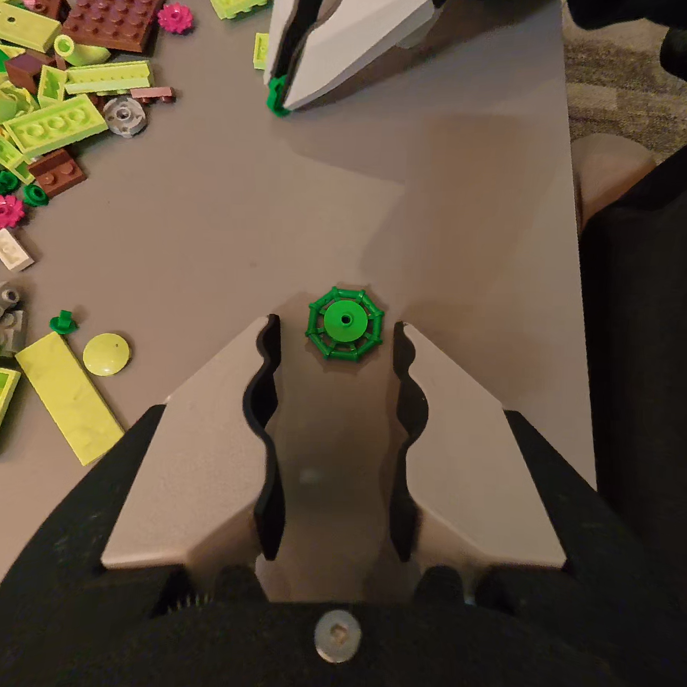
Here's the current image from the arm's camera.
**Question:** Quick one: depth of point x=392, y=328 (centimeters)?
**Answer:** 15.7 centimeters

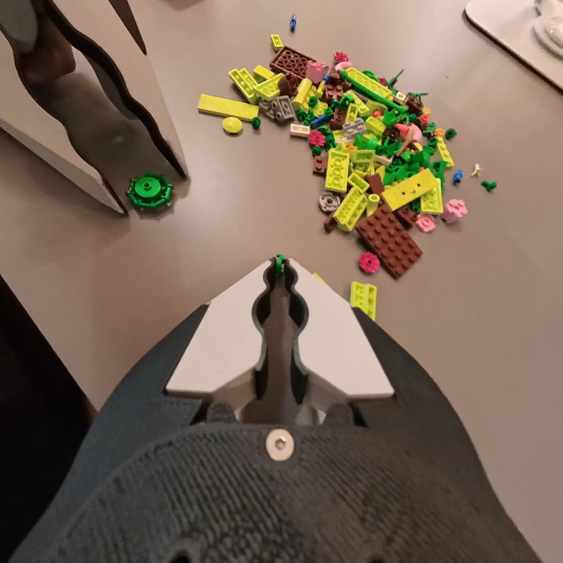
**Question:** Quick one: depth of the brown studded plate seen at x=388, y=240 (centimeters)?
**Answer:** 17.2 centimeters

